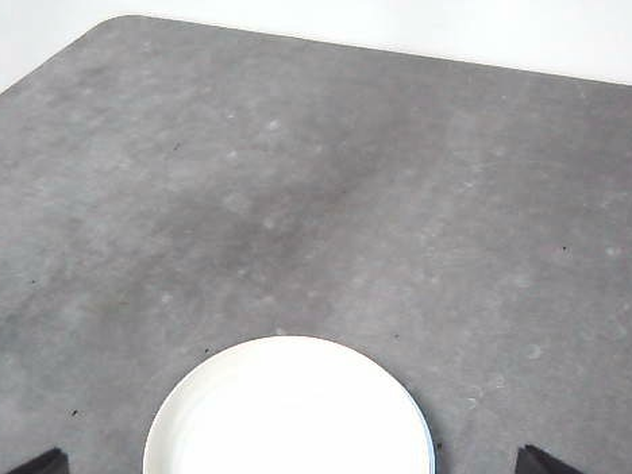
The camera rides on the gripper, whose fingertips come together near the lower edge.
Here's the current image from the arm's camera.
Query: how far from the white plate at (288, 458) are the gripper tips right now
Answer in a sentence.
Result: From the end effector fingertips to the white plate it is 0.342 m.
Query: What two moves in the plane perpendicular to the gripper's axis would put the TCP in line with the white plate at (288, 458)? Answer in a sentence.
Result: The gripper should go 0.003 m to the left and 0.190 m down.
